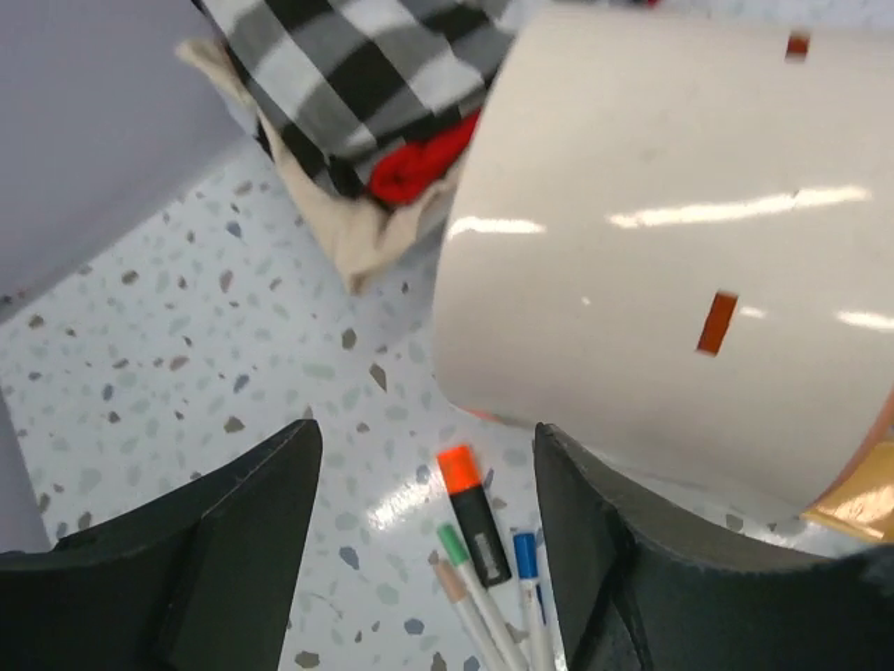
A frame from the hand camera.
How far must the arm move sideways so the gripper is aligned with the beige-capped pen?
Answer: Right by 8 mm
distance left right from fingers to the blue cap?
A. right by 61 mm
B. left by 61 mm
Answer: A. right by 61 mm
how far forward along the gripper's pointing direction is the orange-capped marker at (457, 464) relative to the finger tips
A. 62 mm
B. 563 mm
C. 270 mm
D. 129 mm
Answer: D. 129 mm
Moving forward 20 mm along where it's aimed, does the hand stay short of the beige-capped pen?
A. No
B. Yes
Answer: B. Yes
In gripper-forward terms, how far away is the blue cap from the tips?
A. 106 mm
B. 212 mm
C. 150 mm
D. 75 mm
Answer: D. 75 mm
